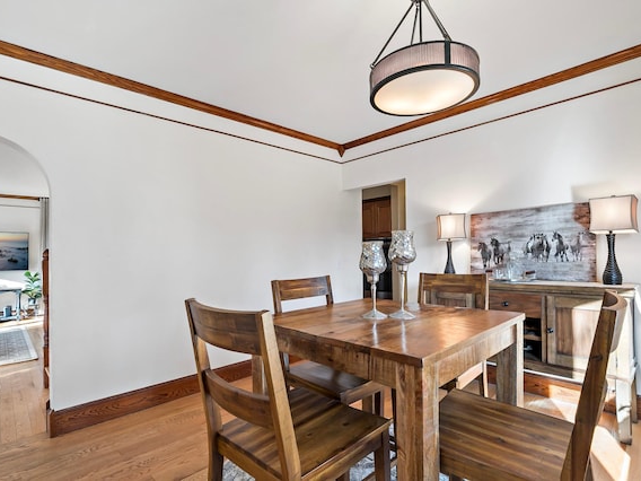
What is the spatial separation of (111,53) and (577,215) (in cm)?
342

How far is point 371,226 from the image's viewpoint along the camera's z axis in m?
5.25

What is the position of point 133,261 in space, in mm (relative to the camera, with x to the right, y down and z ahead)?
(-1417, 158, 2509)

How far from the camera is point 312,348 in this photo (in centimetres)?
126

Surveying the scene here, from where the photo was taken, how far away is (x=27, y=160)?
13.5ft

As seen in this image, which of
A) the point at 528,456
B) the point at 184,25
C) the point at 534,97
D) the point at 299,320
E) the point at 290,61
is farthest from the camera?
the point at 534,97

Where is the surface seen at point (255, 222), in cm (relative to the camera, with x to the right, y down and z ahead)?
(-65, -17, 331)

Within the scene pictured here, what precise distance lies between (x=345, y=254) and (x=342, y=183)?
89cm

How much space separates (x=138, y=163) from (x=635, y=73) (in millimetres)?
3555

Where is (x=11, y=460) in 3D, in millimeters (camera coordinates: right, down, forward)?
(-1741, 1237, 1844)

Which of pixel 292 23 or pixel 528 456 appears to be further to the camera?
pixel 292 23

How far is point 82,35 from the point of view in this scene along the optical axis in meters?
1.97

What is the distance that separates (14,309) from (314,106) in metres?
7.29

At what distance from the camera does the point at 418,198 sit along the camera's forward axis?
350 cm

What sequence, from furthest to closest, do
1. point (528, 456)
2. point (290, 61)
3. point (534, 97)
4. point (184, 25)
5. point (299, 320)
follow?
1. point (534, 97)
2. point (290, 61)
3. point (184, 25)
4. point (299, 320)
5. point (528, 456)

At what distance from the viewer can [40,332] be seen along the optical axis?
5165 millimetres

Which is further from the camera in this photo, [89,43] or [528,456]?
[89,43]

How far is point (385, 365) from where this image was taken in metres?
1.04

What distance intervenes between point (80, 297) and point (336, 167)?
9.71ft

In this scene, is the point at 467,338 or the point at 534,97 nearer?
the point at 467,338

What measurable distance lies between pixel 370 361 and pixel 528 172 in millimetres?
2466

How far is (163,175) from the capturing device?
2682 mm

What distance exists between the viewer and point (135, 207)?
2534mm
